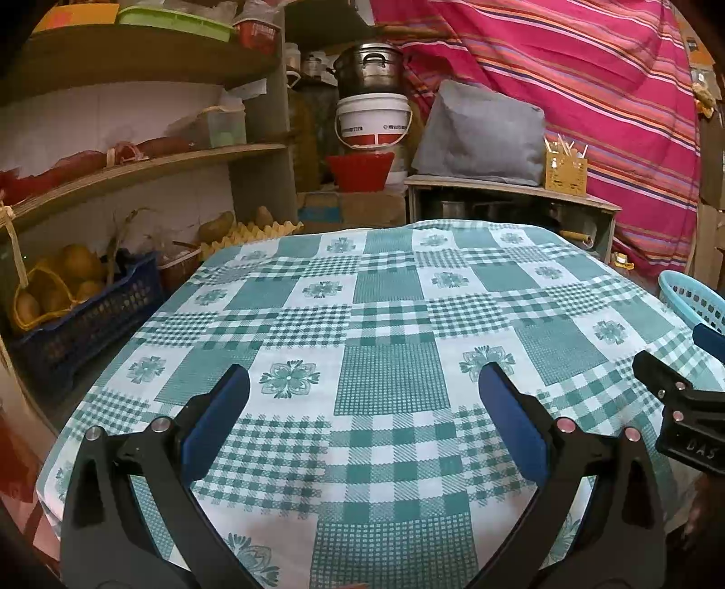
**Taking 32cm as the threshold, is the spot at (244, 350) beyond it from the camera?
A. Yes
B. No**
B

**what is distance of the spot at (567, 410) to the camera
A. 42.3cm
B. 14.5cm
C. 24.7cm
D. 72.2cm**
B

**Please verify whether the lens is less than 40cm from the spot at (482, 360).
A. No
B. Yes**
B

